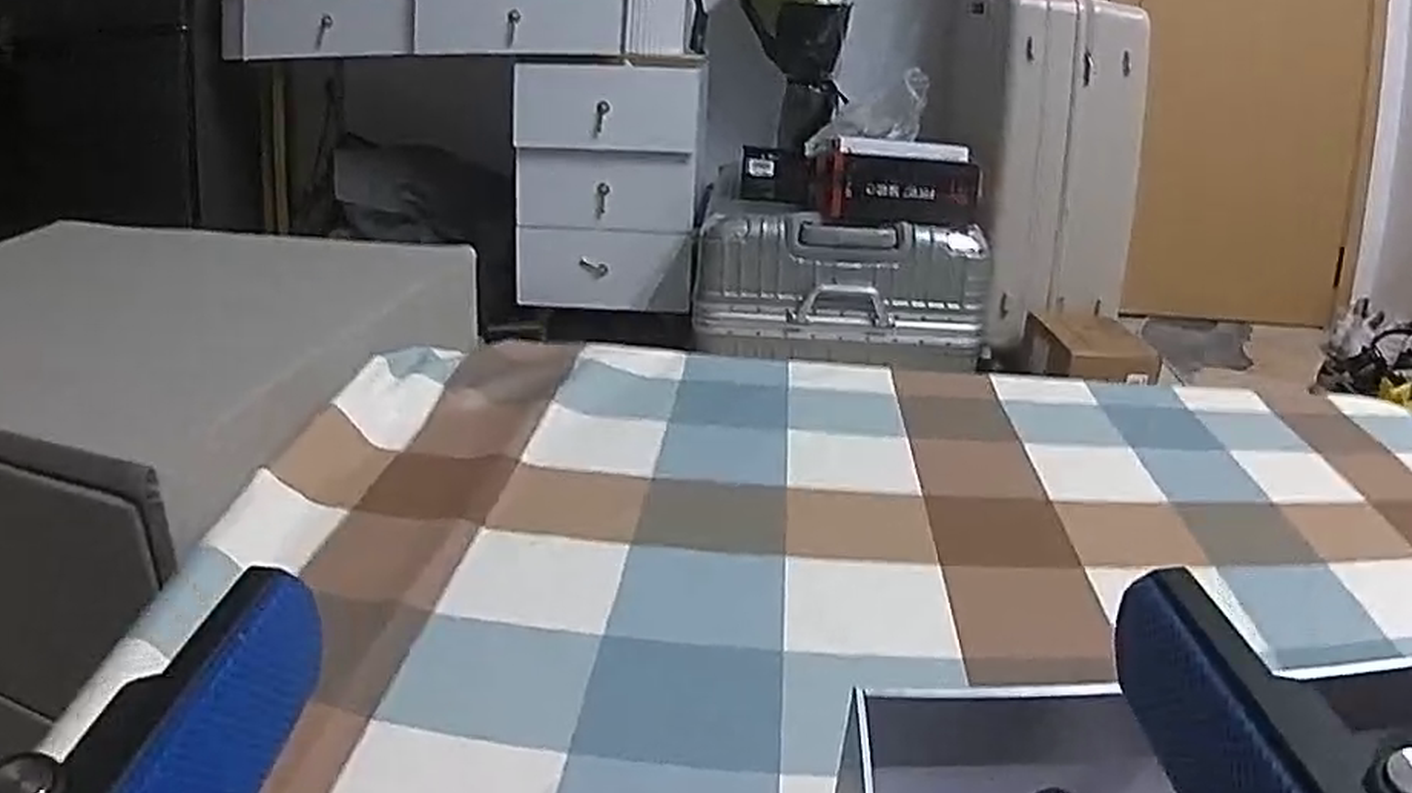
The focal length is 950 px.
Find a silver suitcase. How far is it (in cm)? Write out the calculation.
Location: (788, 286)
Edge pixels: (698, 274), (986, 303)
Apparent size = √((986 − 698)² + (303 − 274)²) = 289 px
True size ≈ 46.8 cm
Depth = focal length × true size / apparent size = 950 × 46.8 / 289 = 153.8 cm
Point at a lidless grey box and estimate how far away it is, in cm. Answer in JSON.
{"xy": [958, 764], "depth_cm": 20.7}
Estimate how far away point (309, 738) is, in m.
0.249
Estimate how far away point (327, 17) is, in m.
1.621
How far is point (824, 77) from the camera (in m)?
1.920
